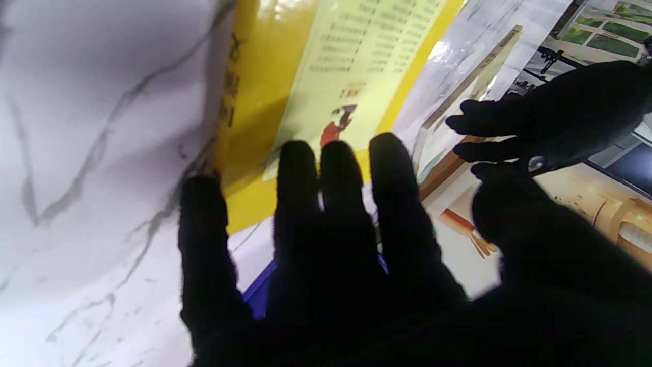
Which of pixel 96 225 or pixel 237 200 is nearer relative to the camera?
pixel 96 225

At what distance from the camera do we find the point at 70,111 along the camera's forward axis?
0.073 meters

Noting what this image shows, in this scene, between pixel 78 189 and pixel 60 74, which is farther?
pixel 78 189

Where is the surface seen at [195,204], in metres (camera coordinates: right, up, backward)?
(-0.046, -0.008, -0.102)

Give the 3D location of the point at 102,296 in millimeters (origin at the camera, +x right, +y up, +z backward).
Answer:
(-102, -53, -129)

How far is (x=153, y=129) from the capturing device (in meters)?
0.095

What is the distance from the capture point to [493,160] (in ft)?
0.922

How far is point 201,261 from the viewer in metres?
0.091

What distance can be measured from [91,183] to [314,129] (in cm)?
9.4

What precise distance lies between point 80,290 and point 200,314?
0.245 feet

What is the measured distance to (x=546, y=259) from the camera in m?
0.056

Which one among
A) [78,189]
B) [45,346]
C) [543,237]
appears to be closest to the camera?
[543,237]

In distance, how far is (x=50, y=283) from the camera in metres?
0.102

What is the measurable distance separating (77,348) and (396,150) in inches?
7.22

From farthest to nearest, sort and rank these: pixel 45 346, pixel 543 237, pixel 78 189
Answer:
1. pixel 45 346
2. pixel 78 189
3. pixel 543 237

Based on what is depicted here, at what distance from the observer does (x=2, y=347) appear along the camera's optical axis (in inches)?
4.07

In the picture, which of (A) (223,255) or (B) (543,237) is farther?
(A) (223,255)

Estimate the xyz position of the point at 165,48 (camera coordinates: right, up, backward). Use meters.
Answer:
(-0.045, 0.040, -0.081)

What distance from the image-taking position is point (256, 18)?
0.292 feet

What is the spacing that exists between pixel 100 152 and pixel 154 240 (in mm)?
59

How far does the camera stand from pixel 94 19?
65 millimetres

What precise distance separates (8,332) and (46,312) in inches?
0.45
